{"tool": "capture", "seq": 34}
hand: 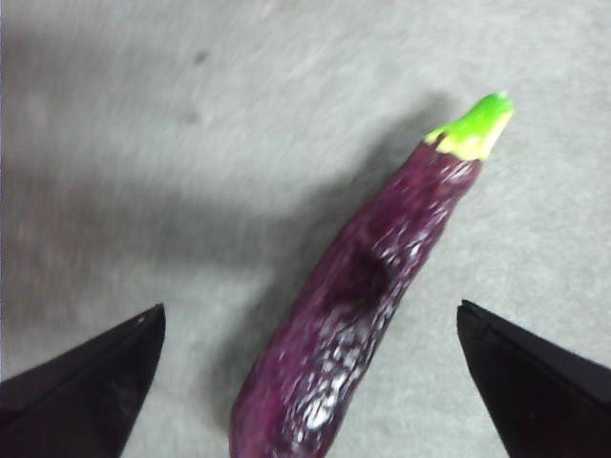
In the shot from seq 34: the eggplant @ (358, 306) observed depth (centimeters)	16.1
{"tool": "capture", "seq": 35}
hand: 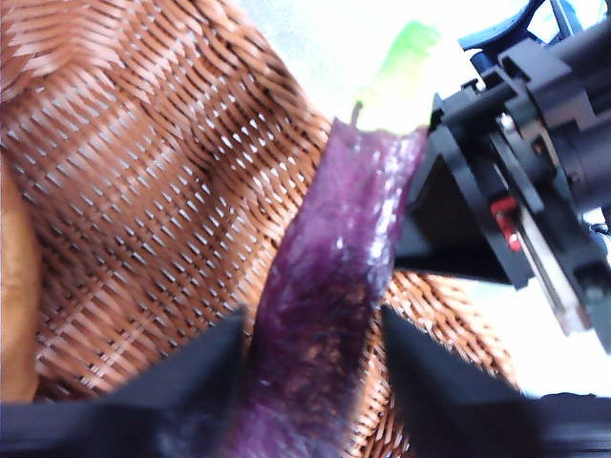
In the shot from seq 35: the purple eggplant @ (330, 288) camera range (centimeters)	10.2
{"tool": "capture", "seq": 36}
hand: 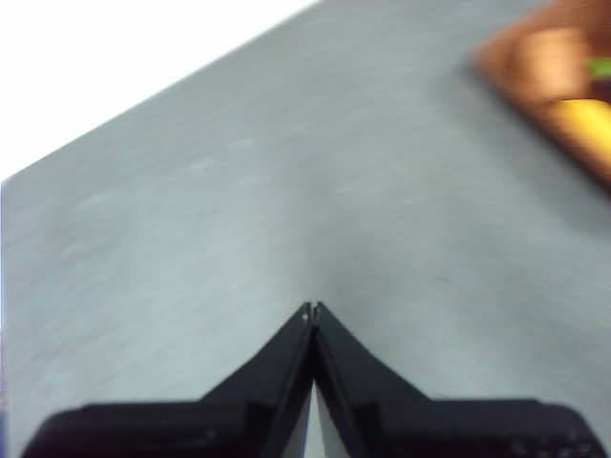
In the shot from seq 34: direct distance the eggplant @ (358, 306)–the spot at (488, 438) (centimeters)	9.9
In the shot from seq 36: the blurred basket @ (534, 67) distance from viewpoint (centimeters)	51.8
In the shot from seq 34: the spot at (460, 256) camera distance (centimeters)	19.4
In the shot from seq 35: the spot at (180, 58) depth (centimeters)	23.7
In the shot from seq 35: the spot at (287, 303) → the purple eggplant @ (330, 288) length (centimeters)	1.1
